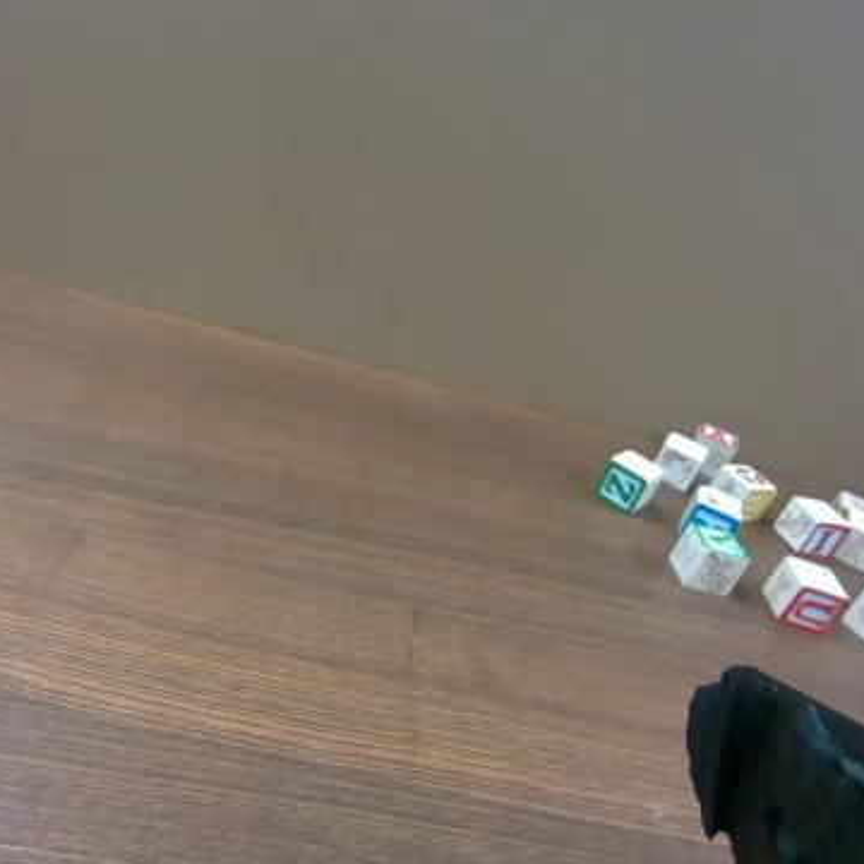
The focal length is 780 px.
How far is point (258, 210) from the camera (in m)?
0.579
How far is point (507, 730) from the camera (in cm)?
33.7
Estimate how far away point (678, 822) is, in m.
0.318
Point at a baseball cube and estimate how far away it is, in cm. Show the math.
Location: (802, 589)
Edge pixels: (786, 623), (824, 570)
Size in pixels = sqrt((824 - 786)**2 + (623 - 570)**2) = 65 px
Real size ~ 3.9 cm
Depth = focal length * real size / size in pixels = 780 * 3.9 / 65 = 46.8 cm
